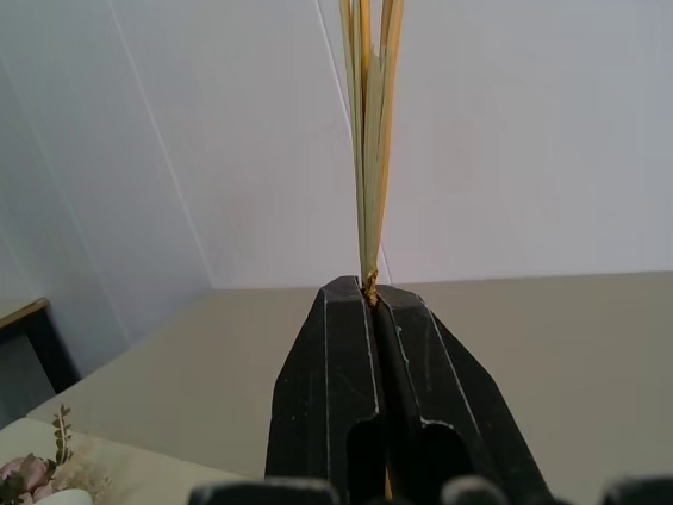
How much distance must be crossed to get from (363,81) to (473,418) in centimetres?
5.6

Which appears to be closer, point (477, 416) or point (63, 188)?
point (477, 416)

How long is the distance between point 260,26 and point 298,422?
0.725 m

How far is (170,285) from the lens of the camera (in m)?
1.007

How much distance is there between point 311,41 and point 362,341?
0.661 m

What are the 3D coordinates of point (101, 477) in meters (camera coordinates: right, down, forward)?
(-0.247, 0.236, 0.485)

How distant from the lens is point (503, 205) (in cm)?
62.7

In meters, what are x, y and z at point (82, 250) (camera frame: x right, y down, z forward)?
(-0.602, -0.004, 1.098)

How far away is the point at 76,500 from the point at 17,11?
0.931m

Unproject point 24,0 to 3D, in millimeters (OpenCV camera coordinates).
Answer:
(-595, -481, 873)

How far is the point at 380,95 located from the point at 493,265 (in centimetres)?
62.4

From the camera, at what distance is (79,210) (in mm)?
1043

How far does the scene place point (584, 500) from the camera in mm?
322

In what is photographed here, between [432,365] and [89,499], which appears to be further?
[89,499]

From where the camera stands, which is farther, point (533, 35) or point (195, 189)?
point (195, 189)

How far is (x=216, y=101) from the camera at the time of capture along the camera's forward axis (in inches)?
30.69

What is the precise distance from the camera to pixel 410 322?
75 mm

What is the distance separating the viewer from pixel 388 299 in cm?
8.4

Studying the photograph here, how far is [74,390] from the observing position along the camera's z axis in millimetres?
728

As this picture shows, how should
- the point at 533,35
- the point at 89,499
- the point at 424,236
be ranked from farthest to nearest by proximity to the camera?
the point at 424,236 → the point at 533,35 → the point at 89,499

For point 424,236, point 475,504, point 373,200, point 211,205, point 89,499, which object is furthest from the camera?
point 211,205

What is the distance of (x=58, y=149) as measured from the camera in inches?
39.08

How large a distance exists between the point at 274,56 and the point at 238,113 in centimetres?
12.1
